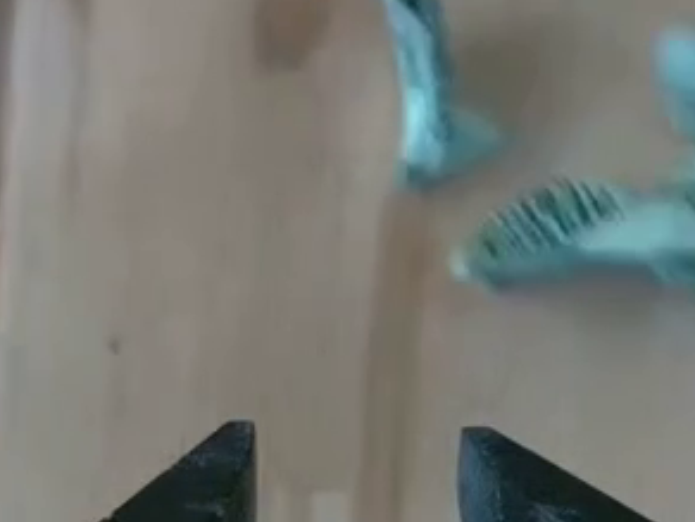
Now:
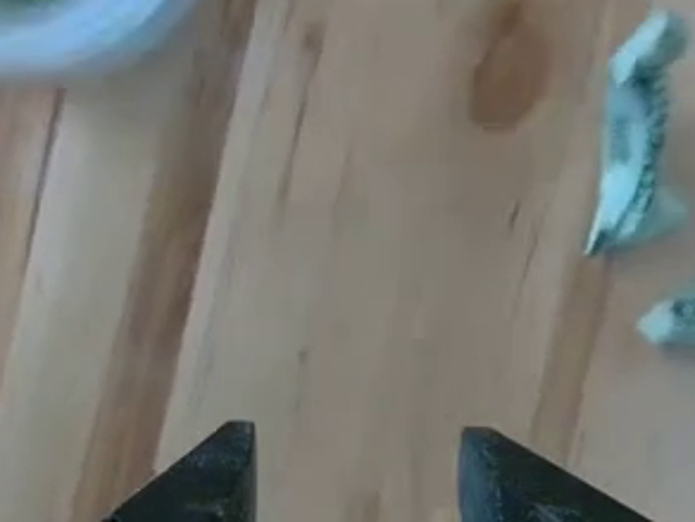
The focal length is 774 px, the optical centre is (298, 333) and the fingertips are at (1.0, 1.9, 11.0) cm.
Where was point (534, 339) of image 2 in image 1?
[357, 293]
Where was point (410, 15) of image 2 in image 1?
out of view
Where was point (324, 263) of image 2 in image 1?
[124, 240]
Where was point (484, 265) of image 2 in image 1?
[294, 219]
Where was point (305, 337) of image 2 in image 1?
[112, 323]
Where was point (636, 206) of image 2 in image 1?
[439, 132]
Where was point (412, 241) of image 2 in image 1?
[215, 203]
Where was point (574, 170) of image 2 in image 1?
[375, 103]
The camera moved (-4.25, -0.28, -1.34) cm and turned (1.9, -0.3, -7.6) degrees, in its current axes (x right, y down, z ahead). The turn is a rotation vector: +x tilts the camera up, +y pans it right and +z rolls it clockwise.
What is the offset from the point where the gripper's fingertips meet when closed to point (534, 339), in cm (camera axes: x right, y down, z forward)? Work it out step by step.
Same point in image 1: (357, 293)
Lens distortion: small
With the camera's turn undone = (357, 293) rotated by (-1.9, 0.3, 7.6) degrees = (364, 327)
Parallax in x = 364 - 534 = -170 px
Pixels from centre = 364 - 298 = 66 px
Depth = (focal length * move right - pixels from centre * move ahead) / parallax = (774 * (-4.25) - 66 * (-1.34)) / (-170) = (-3289.5 - (-88.44)) / (-170) = -3201.06 / (-170) = 18.8 cm
Right of the camera = (x - centre x) * depth / focal length = (534 - 298) * 18.8 / 774 = 5.7 cm
Down from the camera = (y - centre y) * depth / focal length = (339 - 333) * 18.8 / 774 = 0.1 cm
From the fingertips = (right, down, depth) - fingertips = (5.7, 0.1, 18.8) - (1.0, 1.9, 11.0) = (4.7, -1.8, 7.8) cm
Would the fingertips close on that exact spot? no
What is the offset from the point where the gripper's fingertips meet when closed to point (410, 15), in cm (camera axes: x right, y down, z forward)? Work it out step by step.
Same point in image 1: out of view, so can't triangulate
Estimated depth ~ 19.2 cm
Right of the camera = (x - centre x) * depth / focal length = (410 - 298) * 19.2 / 774 = 2.8 cm
Down from the camera = (y - centre y) * depth / focal length = (15 - 333) * 19.2 / 774 = -7.9 cm
From the fingertips = (right, down, depth) - fingertips = (2.8, -7.9, 19.2) - (1.0, 1.9, 11.0) = (1.8, -9.8, 8.2) cm
Would the fingertips close on that exact spot? no
